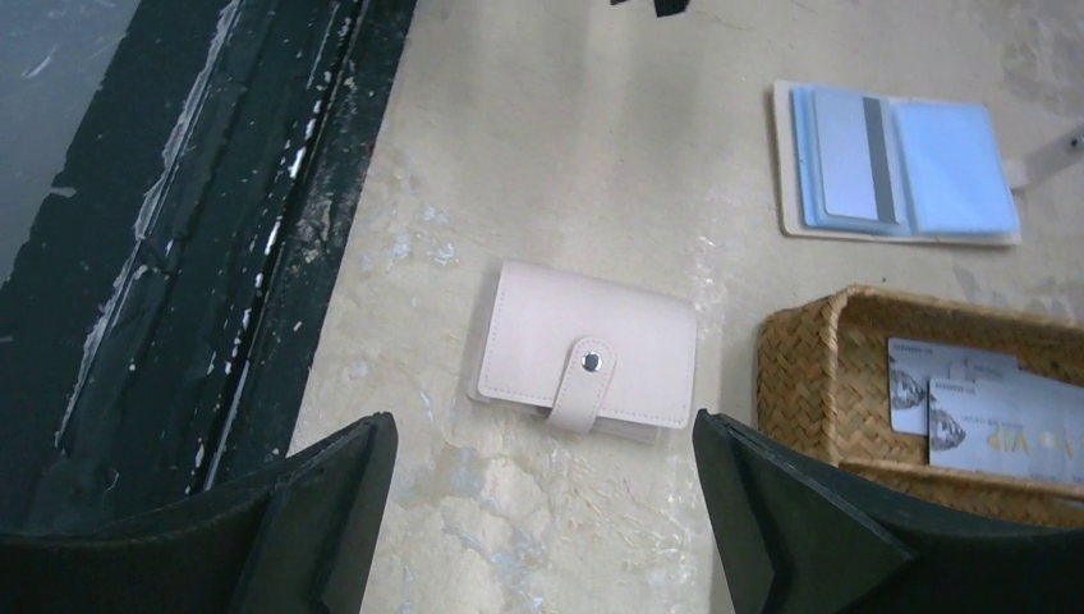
how wide would u say the card holder seen at (588,352) is
Measure in metres. Leave out the unit.
0.11
Which of the silvery card seen at (919,361) and the card holder seen at (588,352) is the camera farther from?
silvery card
